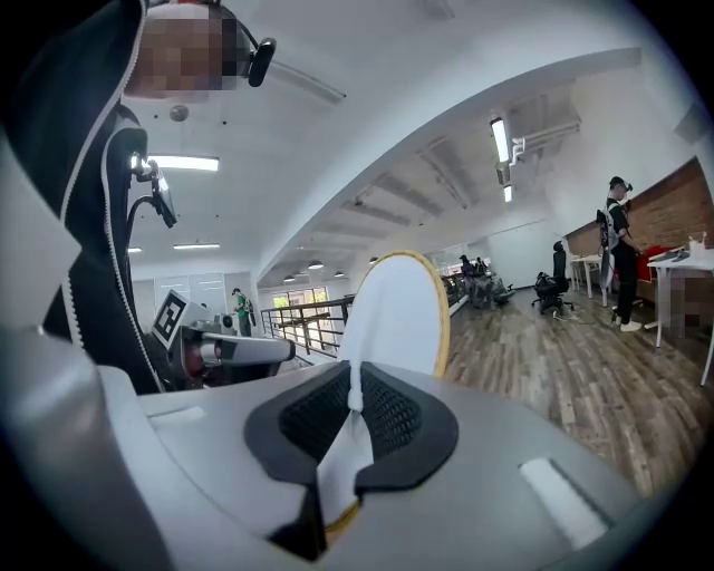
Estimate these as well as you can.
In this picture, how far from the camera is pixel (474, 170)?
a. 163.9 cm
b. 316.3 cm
b
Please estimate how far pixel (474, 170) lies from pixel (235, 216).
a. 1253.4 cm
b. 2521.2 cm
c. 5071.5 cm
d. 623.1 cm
d
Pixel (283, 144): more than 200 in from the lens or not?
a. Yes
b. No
b
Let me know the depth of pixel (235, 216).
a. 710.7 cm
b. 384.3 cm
b
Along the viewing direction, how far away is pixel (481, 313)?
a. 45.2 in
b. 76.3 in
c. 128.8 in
c
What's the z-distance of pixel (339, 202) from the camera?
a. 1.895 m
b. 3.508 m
a
